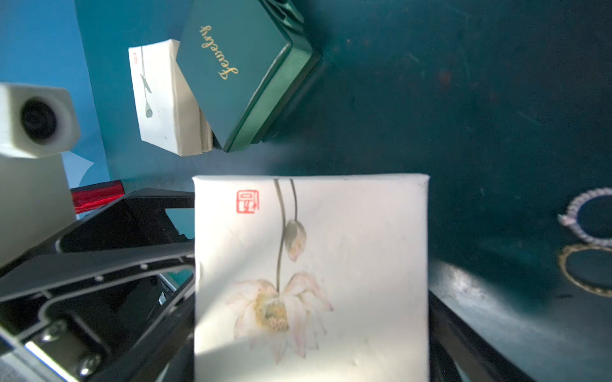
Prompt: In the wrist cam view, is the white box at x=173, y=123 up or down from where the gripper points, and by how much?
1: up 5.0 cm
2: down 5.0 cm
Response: 1

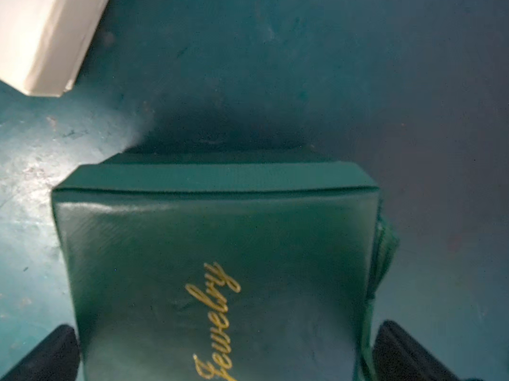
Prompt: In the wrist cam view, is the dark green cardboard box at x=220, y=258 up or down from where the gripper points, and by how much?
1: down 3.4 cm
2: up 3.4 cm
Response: 2

